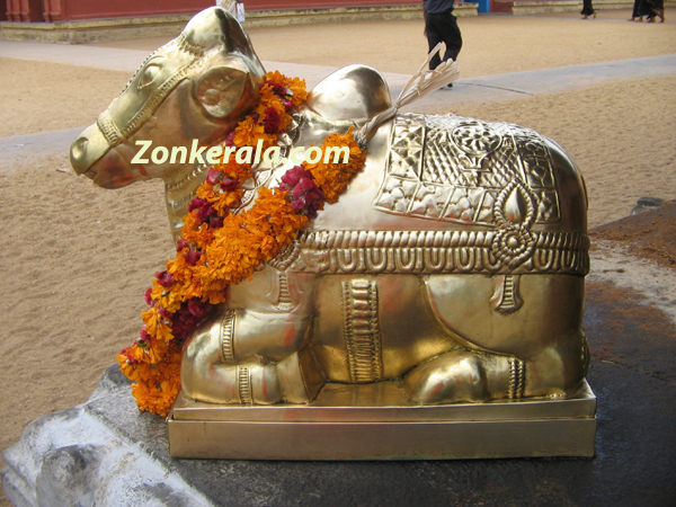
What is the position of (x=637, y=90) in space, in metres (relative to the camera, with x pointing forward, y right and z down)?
(8.83, 3.78, -2.06)

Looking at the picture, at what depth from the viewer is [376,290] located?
171cm

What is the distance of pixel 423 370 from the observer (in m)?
1.82

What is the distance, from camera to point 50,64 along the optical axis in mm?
11453

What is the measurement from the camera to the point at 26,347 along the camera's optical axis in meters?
3.46

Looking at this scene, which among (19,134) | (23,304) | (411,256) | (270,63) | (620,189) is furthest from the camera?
(270,63)

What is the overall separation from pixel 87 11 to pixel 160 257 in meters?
13.3

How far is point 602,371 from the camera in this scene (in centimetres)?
235

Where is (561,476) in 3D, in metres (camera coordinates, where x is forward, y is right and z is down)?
(1.79, 0.57, 0.57)

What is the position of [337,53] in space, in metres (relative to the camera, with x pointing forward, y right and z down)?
(12.17, -0.01, -3.48)

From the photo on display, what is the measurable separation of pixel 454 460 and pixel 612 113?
6.89 metres

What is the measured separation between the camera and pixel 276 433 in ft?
5.95

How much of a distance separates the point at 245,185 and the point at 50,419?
1049 millimetres

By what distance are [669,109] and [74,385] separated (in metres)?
7.16

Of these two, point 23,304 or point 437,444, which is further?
point 23,304

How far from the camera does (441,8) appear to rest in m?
8.48

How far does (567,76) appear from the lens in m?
9.76

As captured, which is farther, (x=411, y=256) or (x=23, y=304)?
(x=23, y=304)

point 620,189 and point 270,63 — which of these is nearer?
point 620,189

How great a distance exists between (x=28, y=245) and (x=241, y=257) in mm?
3410

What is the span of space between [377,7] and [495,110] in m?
13.5

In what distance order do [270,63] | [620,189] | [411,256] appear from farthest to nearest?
[270,63] → [620,189] → [411,256]

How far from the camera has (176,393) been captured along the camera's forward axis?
2.02 meters
